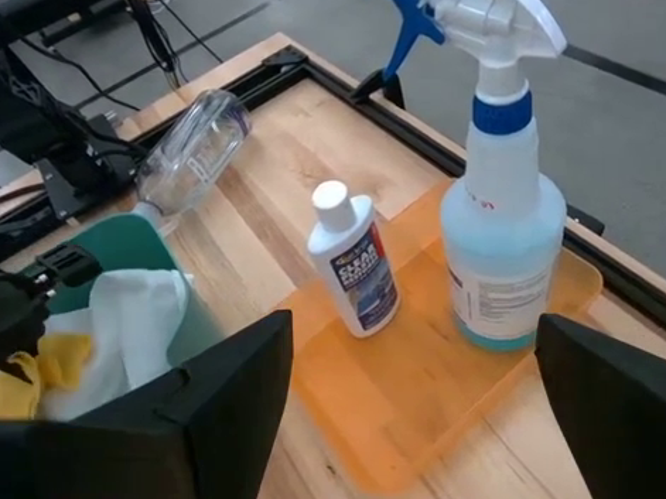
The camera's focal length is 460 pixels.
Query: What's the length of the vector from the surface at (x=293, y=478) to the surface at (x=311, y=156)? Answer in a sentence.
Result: The estimated distance from the surface at (x=311, y=156) to the surface at (x=293, y=478) is 41.0 centimeters.
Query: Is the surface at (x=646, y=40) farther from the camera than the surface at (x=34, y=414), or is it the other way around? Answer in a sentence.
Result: Between the surface at (x=646, y=40) and the surface at (x=34, y=414), the greater distance from the camera belongs to the surface at (x=646, y=40).
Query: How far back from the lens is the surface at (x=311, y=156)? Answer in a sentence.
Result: The distance between the lens and the surface at (x=311, y=156) is 64.3 centimeters.
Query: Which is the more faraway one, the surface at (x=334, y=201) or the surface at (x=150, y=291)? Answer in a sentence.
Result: Comparing the surface at (x=334, y=201) with the surface at (x=150, y=291), the object at greater depth is the surface at (x=150, y=291).
